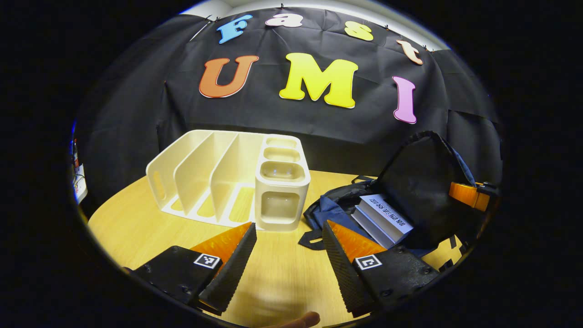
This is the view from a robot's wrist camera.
What's the depth of point 228,253 in this frame (cm)? No need to be exact.
about 8 centimetres
Could you estimate how far point 290,247 is from the camera (cm)? No need to be exact.
about 23 centimetres
Tell me: point 208,157 or point 292,251, which is nearer the camera?
point 292,251
If you measured from the camera, would point 394,95 or point 387,167 be closer?
point 387,167
